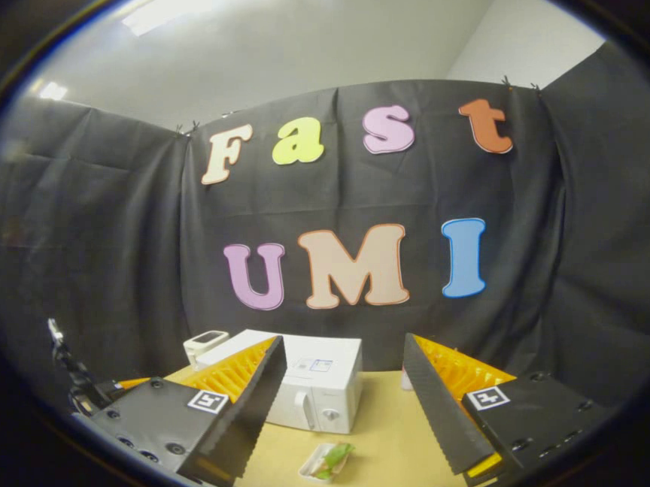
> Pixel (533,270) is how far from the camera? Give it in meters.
0.627
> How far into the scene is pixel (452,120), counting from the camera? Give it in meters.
0.705
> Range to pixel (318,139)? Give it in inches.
34.0
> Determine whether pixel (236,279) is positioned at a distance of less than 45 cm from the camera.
Nope
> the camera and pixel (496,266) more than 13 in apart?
Yep
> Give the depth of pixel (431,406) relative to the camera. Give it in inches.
3.1
